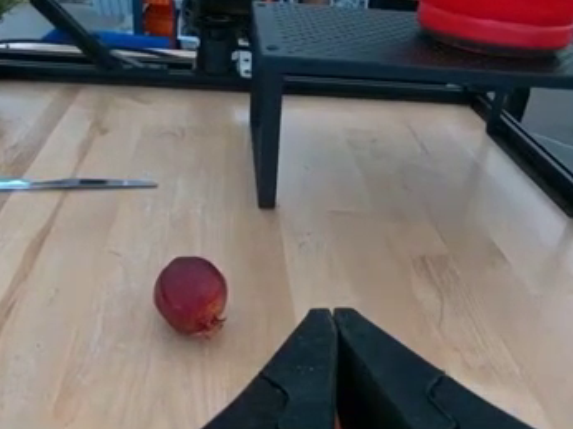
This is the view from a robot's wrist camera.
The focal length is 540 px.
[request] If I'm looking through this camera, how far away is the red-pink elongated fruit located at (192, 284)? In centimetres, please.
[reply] 33
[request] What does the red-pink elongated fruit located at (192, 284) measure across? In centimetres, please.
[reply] 5
